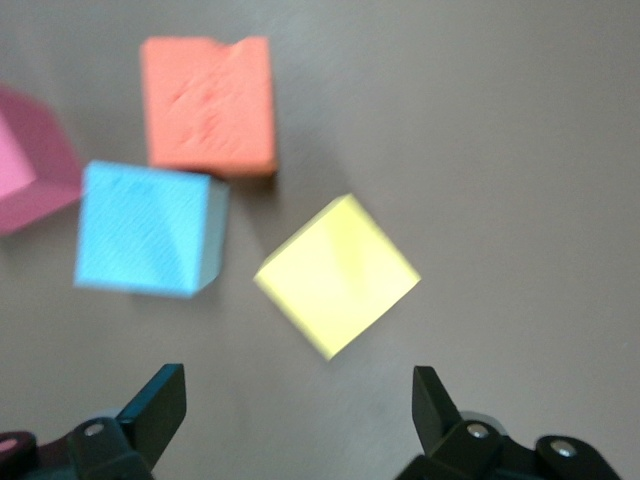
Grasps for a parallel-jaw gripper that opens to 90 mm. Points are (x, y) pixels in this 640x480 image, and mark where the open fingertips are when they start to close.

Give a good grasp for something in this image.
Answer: [[279, 316], [386, 223]]

